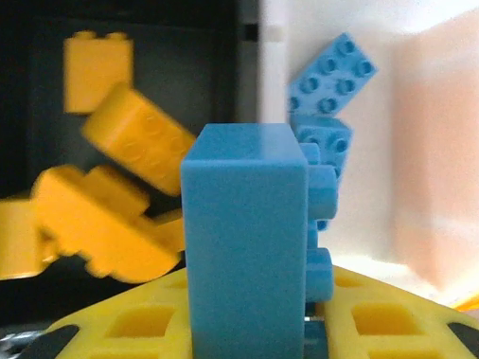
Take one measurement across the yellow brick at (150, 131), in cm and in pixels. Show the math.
Real size ≈ 3.4 cm
Edge pixels: (125, 167), (164, 112)
Size in pixels = √((164 − 125)² + (167 − 112)²) = 67 px
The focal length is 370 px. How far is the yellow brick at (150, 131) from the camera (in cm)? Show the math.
Distance from the camera = focal length × real size ÷ size in pixels = 370 × 3.4 ÷ 67 = 18.8 cm
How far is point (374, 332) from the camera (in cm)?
7.0
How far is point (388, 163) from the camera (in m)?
0.25
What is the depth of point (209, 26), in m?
0.22
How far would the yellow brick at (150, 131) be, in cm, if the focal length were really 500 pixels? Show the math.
Distance from the camera = focal length × real size ÷ size in pixels = 500 × 3.4 ÷ 67 = 25.4 cm
